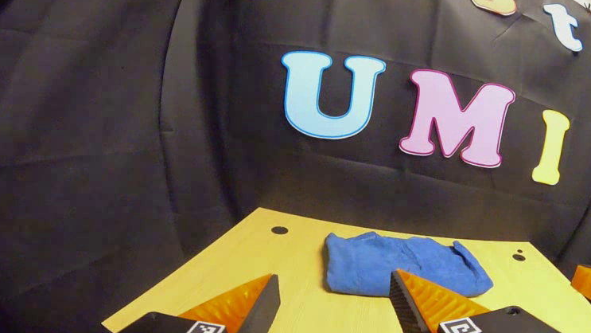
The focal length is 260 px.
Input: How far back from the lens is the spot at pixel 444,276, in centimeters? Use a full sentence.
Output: Relative to the camera, the spot at pixel 444,276 sits at a depth of 48.9 cm.
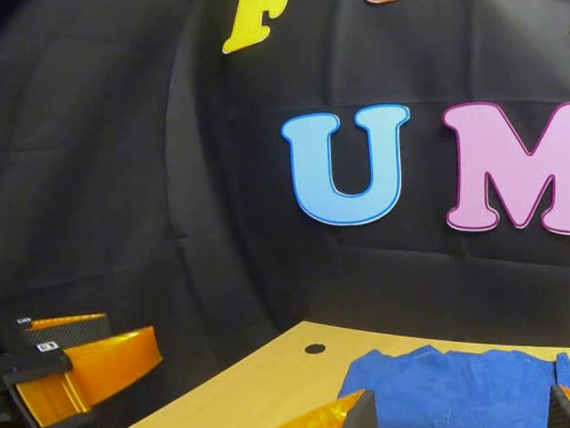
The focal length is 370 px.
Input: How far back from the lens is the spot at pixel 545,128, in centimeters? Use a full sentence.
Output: Relative to the camera, the spot at pixel 545,128 sits at a depth of 54.7 cm.
